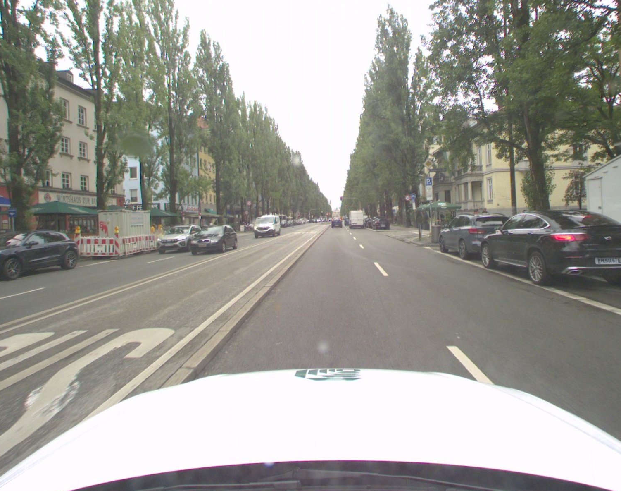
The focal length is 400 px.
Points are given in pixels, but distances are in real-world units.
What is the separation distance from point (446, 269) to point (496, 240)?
1591 millimetres

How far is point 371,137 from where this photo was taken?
47.4m

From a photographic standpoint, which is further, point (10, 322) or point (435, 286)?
point (435, 286)

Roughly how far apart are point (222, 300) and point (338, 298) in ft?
7.02

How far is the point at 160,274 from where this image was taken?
11493 millimetres

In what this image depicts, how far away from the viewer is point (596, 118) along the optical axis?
22.5 metres

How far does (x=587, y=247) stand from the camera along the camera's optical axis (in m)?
7.61

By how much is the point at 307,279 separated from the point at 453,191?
49.1m

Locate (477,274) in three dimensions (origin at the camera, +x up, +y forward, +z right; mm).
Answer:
(-723, 10276, 4313)

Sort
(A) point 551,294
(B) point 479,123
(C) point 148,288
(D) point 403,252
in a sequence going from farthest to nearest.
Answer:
(B) point 479,123 > (D) point 403,252 > (C) point 148,288 > (A) point 551,294

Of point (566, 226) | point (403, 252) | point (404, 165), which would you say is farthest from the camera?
point (404, 165)

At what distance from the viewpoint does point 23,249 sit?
46.7 ft

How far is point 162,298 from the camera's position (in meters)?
7.63

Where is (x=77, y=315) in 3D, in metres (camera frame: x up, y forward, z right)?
(-1.08, 6.61, -3.71)

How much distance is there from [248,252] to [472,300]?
38.3 ft

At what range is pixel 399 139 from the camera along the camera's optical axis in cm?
5124

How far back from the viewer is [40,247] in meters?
15.0

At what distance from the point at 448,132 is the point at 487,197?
25.1 metres

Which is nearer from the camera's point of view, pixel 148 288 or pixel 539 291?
pixel 539 291

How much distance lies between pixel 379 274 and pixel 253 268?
3.76 meters

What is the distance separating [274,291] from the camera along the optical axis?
8367 mm

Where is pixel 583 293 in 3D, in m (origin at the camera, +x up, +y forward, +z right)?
(-0.88, 7.51, 5.15)

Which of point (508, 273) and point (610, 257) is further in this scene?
point (508, 273)
